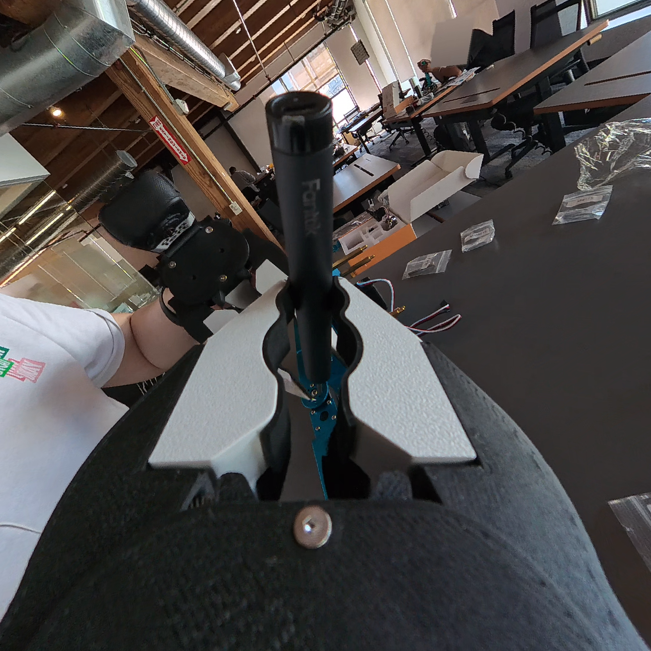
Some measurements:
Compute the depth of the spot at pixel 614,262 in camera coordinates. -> 27 cm
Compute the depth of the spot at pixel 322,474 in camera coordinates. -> 21 cm
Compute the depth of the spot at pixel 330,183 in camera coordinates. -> 9 cm
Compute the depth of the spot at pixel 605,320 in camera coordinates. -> 24 cm
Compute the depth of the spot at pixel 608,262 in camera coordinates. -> 27 cm
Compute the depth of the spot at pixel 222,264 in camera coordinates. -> 24 cm
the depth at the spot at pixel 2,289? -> 223 cm
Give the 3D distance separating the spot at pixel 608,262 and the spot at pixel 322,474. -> 29 cm
